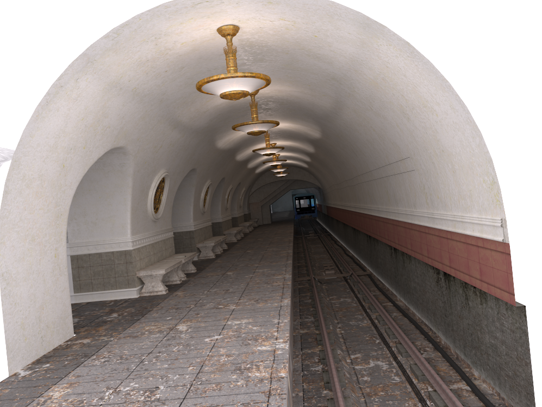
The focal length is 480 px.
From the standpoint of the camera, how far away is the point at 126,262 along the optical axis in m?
9.75

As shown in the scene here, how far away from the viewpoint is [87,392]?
184 inches

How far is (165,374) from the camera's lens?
4950 mm

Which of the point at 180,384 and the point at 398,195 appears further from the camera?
the point at 398,195

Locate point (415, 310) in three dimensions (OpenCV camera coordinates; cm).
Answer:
(307, 227, 1026)

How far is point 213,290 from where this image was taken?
9.62 metres

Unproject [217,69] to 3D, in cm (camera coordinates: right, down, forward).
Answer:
(-91, -226, 814)

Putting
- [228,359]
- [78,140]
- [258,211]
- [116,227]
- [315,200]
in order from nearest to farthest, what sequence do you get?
[228,359] → [78,140] → [116,227] → [258,211] → [315,200]

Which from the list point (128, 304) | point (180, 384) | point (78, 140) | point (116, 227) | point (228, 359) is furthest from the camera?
point (116, 227)

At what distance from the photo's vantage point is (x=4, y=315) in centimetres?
542

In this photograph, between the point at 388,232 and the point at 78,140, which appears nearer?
the point at 78,140

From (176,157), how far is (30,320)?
6.44 metres

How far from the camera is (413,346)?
7506 mm

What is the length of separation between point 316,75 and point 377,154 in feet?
9.84

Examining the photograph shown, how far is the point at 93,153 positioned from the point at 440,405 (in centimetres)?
588

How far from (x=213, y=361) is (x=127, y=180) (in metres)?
5.18

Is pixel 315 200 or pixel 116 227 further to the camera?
pixel 315 200

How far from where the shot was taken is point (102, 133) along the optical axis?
726cm

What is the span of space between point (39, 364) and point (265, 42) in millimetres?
5209

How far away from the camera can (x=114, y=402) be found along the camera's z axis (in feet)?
14.2

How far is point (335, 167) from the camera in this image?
1946 cm

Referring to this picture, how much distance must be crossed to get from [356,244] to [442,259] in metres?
12.0

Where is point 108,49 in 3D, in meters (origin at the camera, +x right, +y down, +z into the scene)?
(-1.91, -1.81, 5.65)
